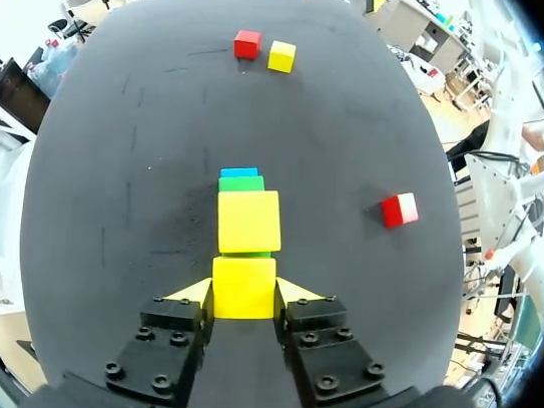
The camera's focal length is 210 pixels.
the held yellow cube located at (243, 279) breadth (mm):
31
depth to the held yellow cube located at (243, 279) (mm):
99
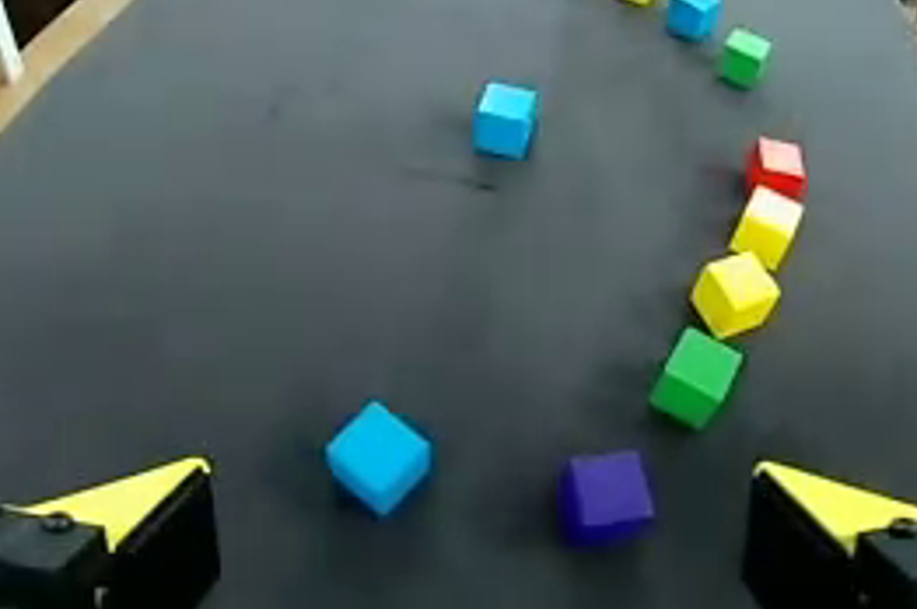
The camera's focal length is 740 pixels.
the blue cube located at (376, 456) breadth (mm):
38
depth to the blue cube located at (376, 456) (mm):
279
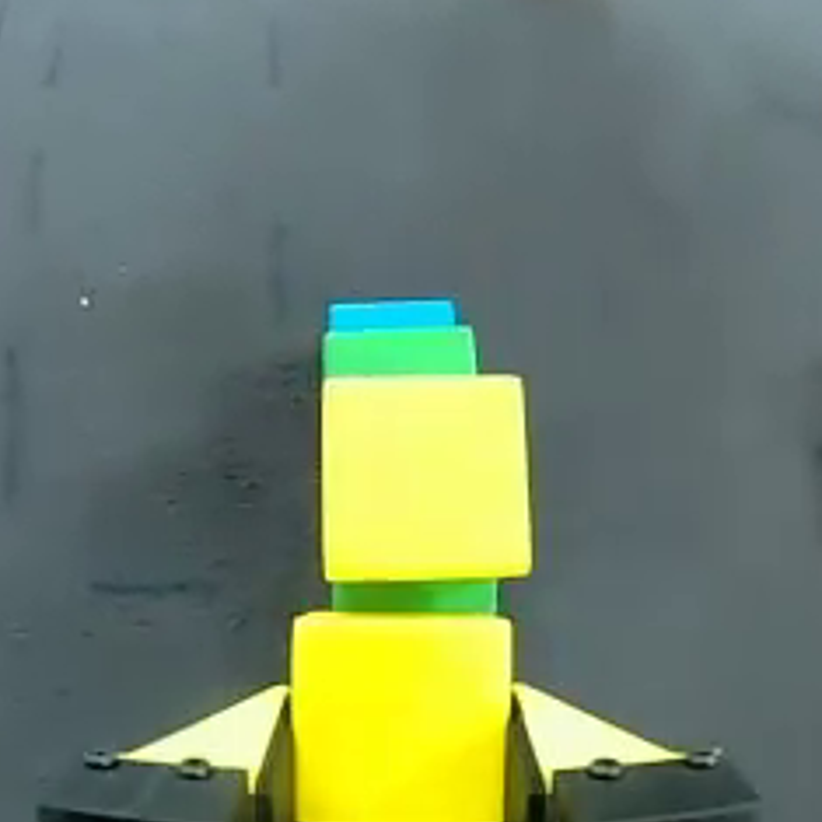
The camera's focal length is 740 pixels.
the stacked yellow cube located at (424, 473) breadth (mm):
30
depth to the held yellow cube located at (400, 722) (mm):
102
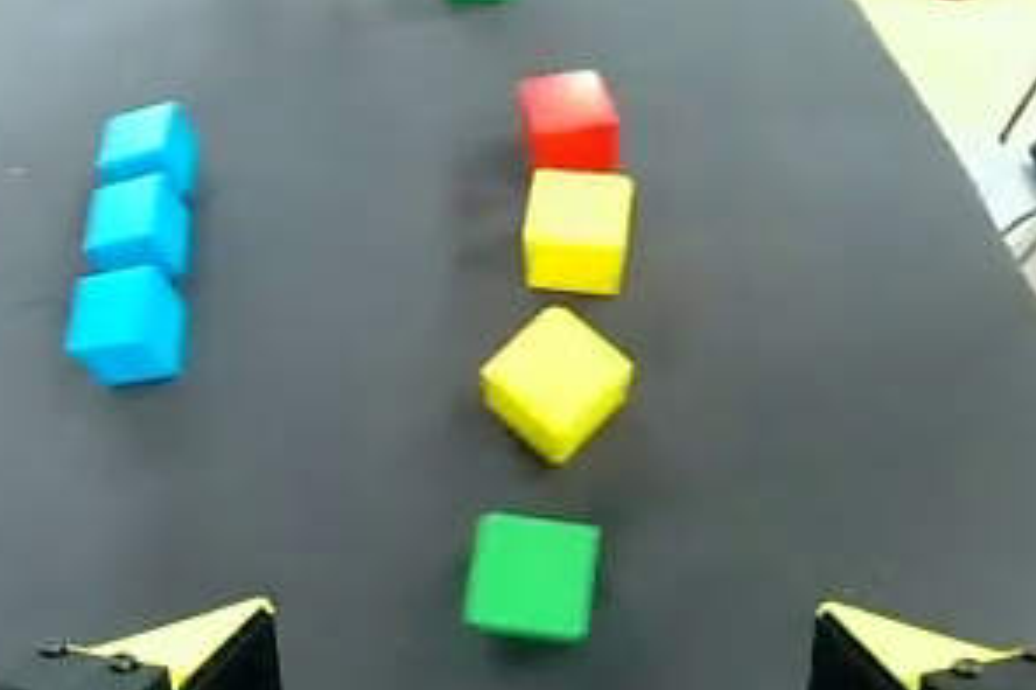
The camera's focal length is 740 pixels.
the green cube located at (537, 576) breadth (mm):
35
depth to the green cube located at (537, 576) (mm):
186
